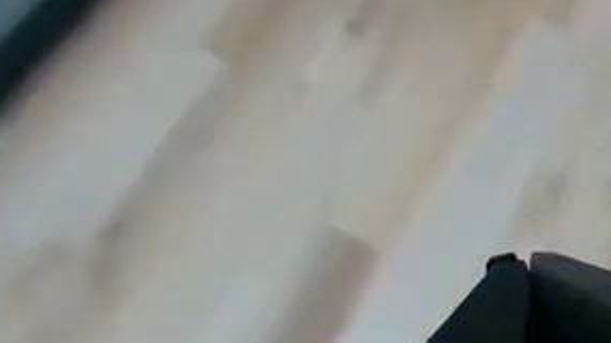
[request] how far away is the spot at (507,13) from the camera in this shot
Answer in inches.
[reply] 14.2
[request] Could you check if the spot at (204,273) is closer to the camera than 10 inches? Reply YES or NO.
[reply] NO.
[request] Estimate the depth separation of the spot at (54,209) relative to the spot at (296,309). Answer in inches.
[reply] 2.4
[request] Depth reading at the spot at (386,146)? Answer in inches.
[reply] 13.6
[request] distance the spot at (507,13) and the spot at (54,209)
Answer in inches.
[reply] 9.9
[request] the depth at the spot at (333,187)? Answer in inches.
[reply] 13.5
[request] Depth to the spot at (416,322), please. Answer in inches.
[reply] 11.9
